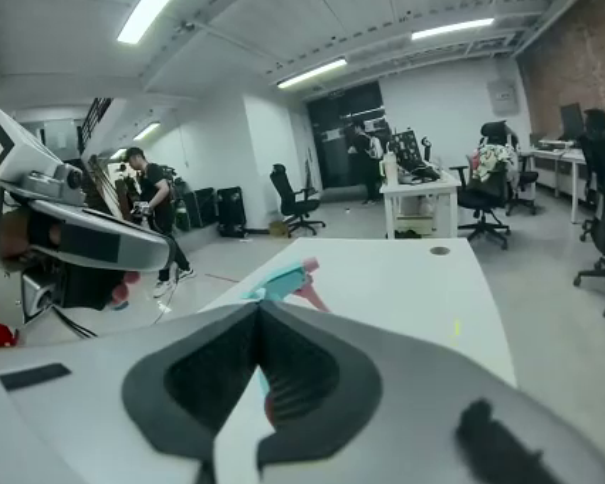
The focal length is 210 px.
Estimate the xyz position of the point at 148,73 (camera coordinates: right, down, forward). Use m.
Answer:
(-2.094, -2.317, 1.890)

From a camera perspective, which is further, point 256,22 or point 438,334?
point 256,22

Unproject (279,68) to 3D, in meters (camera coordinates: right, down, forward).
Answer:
(-0.310, -3.121, 3.091)

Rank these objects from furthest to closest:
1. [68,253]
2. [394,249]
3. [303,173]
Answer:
[303,173] > [394,249] > [68,253]

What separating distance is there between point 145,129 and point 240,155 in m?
2.52

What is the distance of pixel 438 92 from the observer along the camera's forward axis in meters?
3.57

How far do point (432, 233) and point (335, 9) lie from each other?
3.05 metres

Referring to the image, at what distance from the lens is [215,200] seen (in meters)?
3.90

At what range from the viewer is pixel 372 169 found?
194.72 inches

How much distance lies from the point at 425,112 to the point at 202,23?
4.50 meters

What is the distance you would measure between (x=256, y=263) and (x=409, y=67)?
466.9 cm

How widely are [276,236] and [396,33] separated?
12.274 ft

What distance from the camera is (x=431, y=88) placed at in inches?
141.25

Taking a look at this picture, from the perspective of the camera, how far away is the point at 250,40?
6.720ft

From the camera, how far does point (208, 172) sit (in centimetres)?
379.1

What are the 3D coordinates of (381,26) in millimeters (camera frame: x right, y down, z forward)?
(1375, -3092, 2205)

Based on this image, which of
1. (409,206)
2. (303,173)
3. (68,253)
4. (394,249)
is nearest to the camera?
(68,253)

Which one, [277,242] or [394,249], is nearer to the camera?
[394,249]

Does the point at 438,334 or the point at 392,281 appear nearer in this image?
the point at 438,334

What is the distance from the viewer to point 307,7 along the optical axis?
1630 mm

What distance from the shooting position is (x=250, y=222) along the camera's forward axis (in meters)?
3.80

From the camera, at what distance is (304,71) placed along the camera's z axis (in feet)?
8.98

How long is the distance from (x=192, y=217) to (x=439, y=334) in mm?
4191
